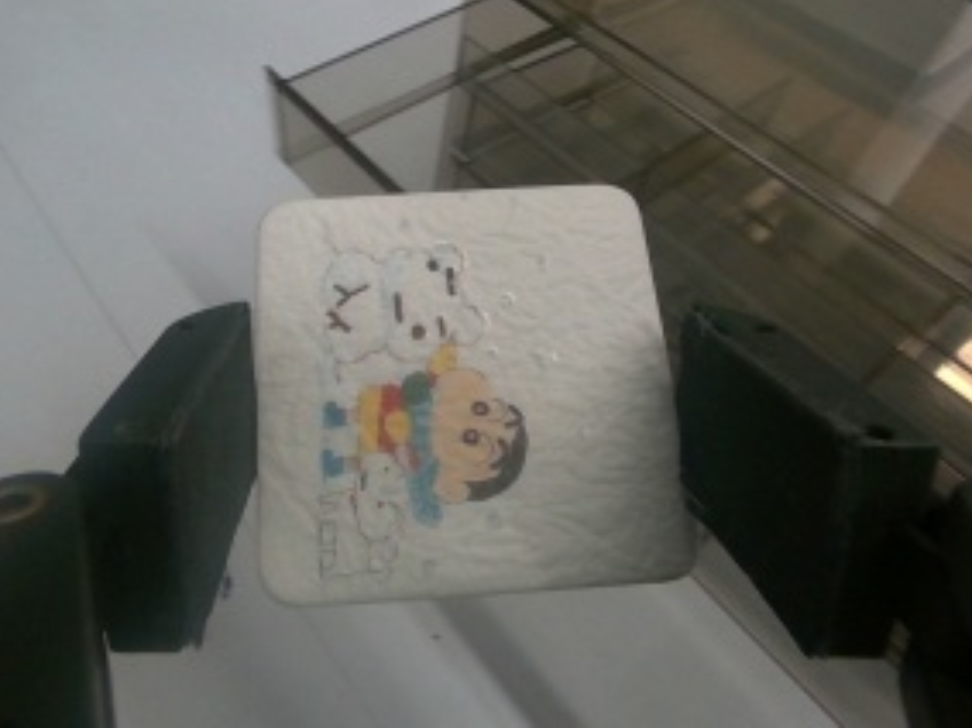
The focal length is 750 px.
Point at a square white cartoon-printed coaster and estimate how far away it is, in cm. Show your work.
Pixel: (468, 444)
Endpoints: (259, 405), (667, 381)
Size in the image = sqrt((667 - 259)^2 + (405 - 381)^2) = 409 px
Actual size: about 4.9 cm
Depth = focal length * actual size / size in the image = 750 * 4.9 / 409 = 9.0 cm
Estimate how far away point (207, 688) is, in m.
0.190
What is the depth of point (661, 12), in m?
0.219
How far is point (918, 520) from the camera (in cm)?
6.5
